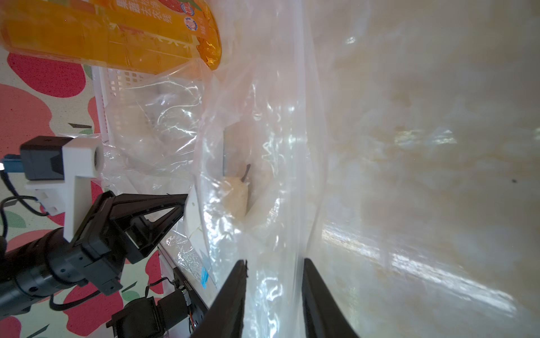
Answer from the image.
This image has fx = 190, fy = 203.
**Question:** Which one is closer to the lens, the spot at (456,80) or the spot at (169,40), in this image? Reply in plain English.
**Answer:** It looks like the spot at (456,80) is nearer.

**Question:** Could you figure out which of the spot at (211,322) and the spot at (71,121) is farther away? Reply in plain English.
**Answer:** The spot at (71,121) lies farther out.

**Question:** What's the z-distance of the spot at (417,116) from the camera? Report lengths in cm. Reply in plain English.
**Answer:** Roughly 10.9 centimeters from the viewpoint.

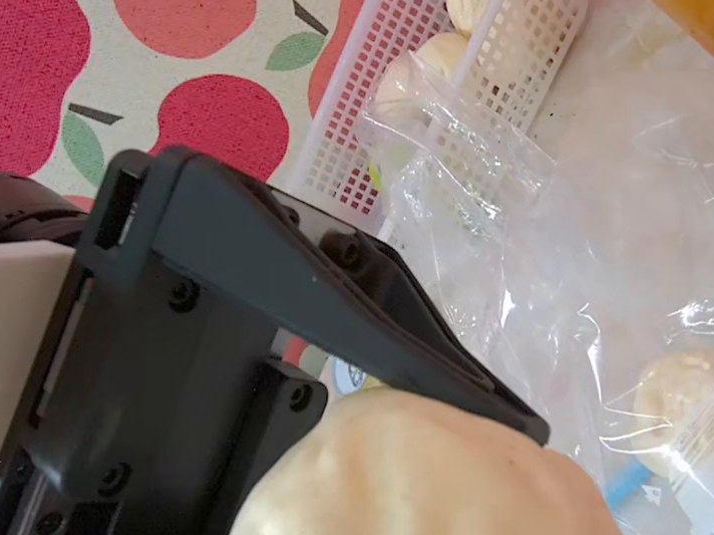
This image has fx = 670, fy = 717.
**Question:** Which one is closer to the lens, the spot at (129,96) or the spot at (235,471), in this image? Reply in plain English.
**Answer:** It looks like the spot at (235,471) is nearer.

**Question:** Could you figure out which of the spot at (396,77) and the spot at (441,425) is farther away? Reply in plain English.
**Answer:** The spot at (396,77) lies farther out.

**Question:** What's the z-distance of the spot at (304,27) from the camera? Report lengths in cm. Reply in plain English.
**Answer:** Roughly 72.2 centimeters from the viewpoint.

